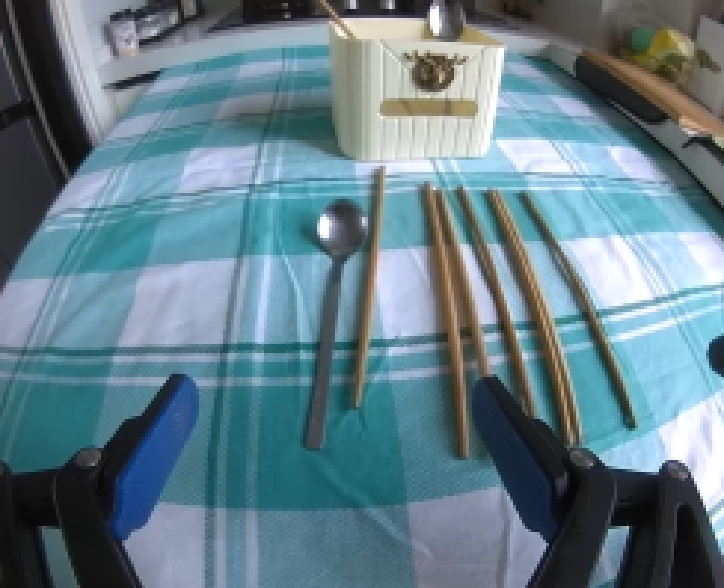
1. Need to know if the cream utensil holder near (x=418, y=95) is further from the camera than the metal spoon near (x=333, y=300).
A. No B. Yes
B. Yes
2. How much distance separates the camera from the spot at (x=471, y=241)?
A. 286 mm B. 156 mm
A. 286 mm
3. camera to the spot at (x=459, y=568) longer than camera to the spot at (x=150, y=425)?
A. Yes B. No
A. Yes
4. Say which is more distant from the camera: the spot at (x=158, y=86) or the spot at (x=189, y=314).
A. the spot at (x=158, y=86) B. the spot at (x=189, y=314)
A. the spot at (x=158, y=86)
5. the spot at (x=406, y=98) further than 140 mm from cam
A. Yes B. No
A. Yes
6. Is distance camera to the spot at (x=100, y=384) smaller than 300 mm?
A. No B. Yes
B. Yes
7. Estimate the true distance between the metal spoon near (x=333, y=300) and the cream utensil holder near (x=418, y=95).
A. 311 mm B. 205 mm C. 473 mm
B. 205 mm
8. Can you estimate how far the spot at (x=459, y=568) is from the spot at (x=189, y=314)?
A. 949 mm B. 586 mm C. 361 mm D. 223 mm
D. 223 mm
